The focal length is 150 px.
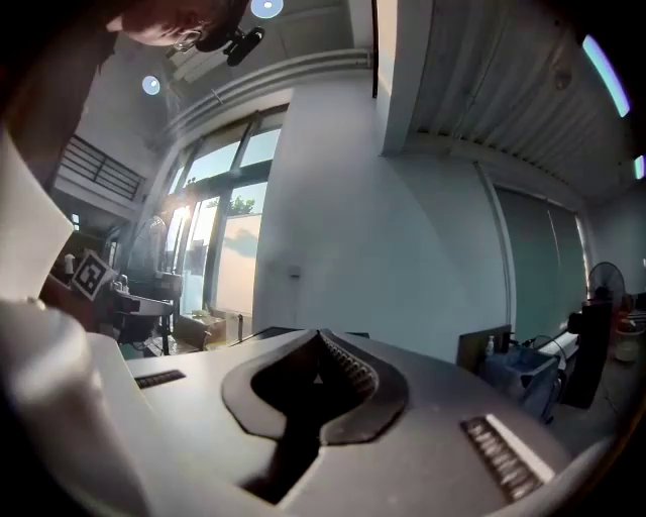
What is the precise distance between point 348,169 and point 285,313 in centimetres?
140.6

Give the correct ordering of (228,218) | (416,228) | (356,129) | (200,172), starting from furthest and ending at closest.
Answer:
1. (200,172)
2. (228,218)
3. (356,129)
4. (416,228)

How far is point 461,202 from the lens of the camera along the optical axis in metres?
1.102

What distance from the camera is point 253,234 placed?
175.0 cm

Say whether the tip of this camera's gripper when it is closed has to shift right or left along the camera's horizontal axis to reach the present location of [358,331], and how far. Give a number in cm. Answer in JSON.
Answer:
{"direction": "right", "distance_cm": 26.3}

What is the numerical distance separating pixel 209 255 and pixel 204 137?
353.9 cm

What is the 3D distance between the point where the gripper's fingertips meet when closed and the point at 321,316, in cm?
109.5

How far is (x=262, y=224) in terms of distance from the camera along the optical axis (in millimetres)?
1354

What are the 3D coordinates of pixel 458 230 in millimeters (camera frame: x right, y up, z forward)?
(1163, 225, 1068)

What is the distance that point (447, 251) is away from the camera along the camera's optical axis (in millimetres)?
1056

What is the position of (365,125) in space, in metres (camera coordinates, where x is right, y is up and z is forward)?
(0.476, 1.505, 1.412)

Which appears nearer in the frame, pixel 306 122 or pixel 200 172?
pixel 306 122

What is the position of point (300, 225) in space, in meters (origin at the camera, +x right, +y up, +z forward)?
(-0.207, 0.266, 1.289)

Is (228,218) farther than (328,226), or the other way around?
(228,218)

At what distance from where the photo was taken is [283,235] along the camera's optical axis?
1.296m

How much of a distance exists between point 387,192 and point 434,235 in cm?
54.5

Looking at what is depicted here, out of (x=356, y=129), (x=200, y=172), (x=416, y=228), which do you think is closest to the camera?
(x=416, y=228)

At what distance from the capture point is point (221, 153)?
2341 mm

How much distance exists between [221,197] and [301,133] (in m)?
1.489

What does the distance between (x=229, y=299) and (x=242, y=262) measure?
1.593 ft

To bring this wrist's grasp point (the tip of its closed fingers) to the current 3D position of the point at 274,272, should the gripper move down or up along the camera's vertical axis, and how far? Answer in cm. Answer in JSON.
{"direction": "down", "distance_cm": 7.7}

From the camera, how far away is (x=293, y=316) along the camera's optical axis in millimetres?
1155

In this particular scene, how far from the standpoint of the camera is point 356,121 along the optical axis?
1.444 m

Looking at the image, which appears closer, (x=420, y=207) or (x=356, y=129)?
(x=420, y=207)

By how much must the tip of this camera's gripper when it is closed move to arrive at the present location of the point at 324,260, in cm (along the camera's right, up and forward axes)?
(0.8, 2.6, 109.3)

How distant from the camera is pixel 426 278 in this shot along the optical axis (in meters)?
1.051

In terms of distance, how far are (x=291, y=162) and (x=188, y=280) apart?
86.00 inches
